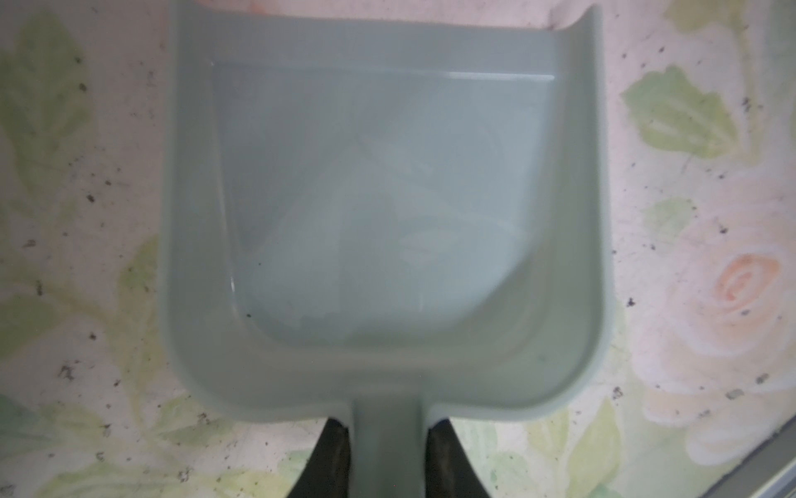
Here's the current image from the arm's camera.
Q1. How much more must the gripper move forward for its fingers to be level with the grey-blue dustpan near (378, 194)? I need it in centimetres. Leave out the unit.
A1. 3.8

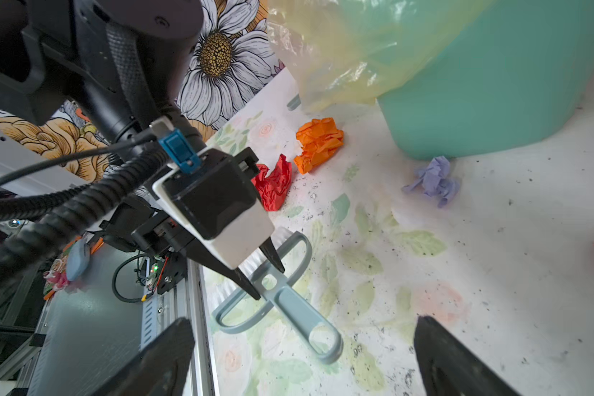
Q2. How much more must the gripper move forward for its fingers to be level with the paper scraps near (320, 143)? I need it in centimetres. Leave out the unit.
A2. 34.7

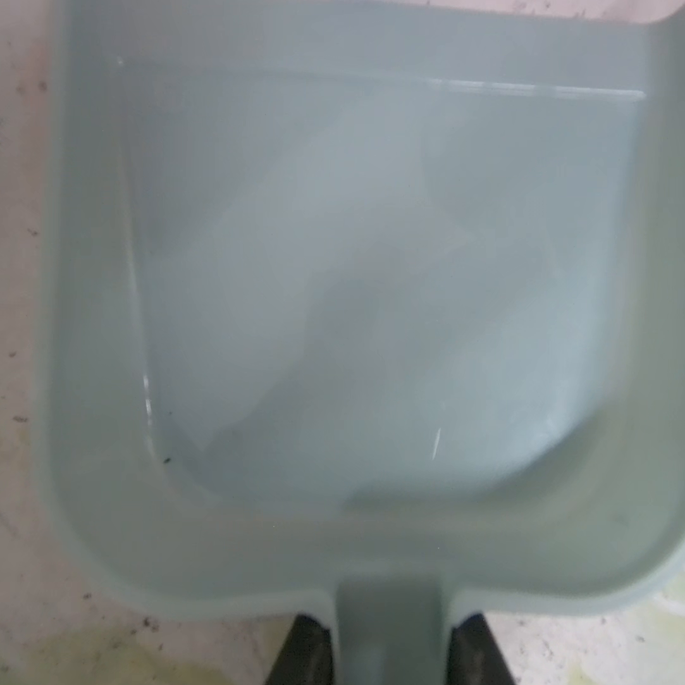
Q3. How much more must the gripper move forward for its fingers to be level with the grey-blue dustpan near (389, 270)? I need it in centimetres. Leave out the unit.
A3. 3.2

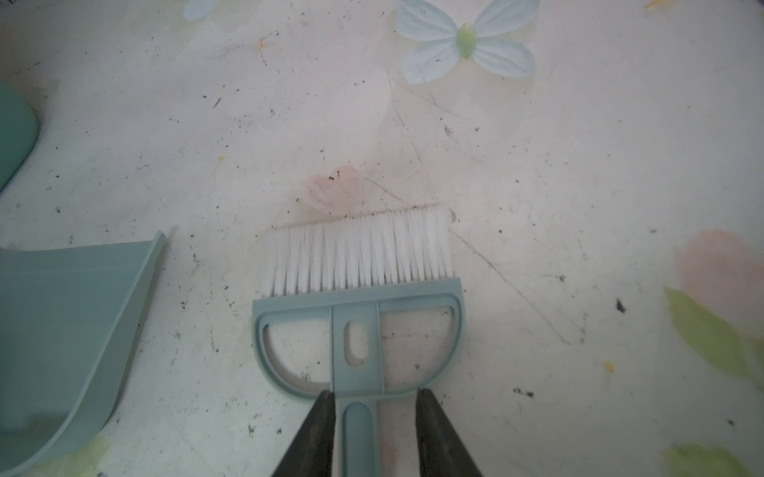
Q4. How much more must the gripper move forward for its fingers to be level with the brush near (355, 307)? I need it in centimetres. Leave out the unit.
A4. 5.3

